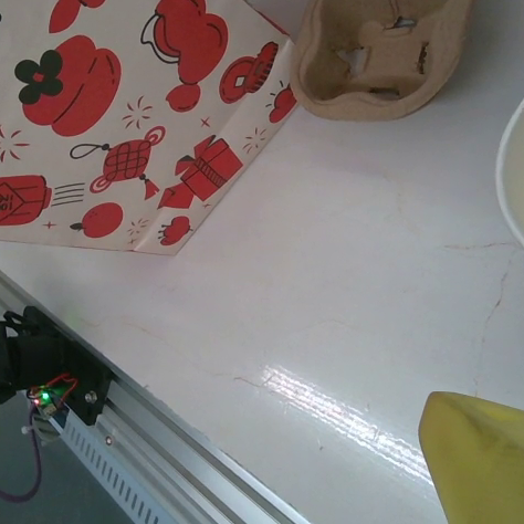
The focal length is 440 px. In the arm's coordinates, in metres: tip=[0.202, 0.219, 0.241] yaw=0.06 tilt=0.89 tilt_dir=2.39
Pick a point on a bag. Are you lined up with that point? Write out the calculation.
Bag: at (67, 119)
Spot straight below the gripper: (444, 351)
Gap right in the picture ≈ -0.143 m
Gap up in the picture ≈ 0.130 m
Picture right, in the arm's axes = (cos(yaw), sin(yaw)) = (cos(0.06), sin(0.06)) = (0.998, 0.060)
Picture up, in the arm's axes = (-sin(yaw), cos(yaw)) = (-0.060, 0.998)
Move = gap right · picture right + gap up · picture up = -0.143 · (0.998, 0.060) + 0.130 · (-0.060, 0.998) = (-0.151, 0.121) m
Target = tip + move = (0.202, 0.219) + (-0.151, 0.121) = (0.051, 0.340) m
Distance to move = √((-0.151)² + 0.121²) = 0.193 m
Lined up (within 0.02 m)? 0.193 ≥ 0.02, so no
